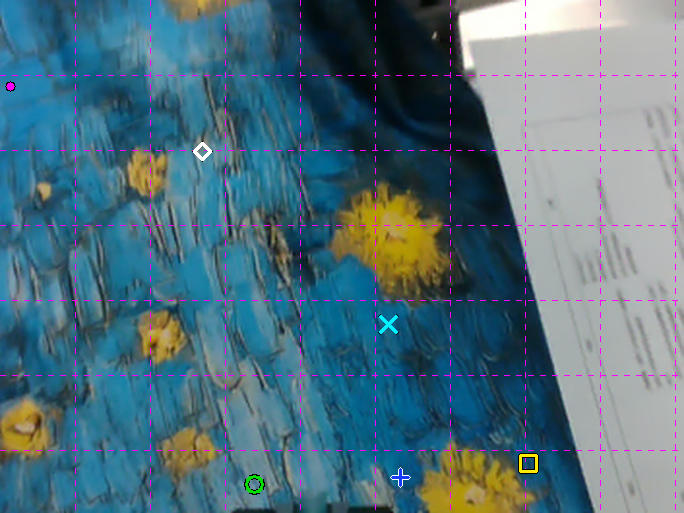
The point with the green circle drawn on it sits 376 millimetres from the camera.
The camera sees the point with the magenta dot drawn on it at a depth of 434 millimetres.
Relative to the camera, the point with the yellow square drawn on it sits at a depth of 378 millimetres.
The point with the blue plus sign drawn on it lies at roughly 377 millimetres from the camera.
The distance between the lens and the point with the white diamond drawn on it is 423 millimetres.
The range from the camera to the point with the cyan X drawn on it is 397 millimetres.
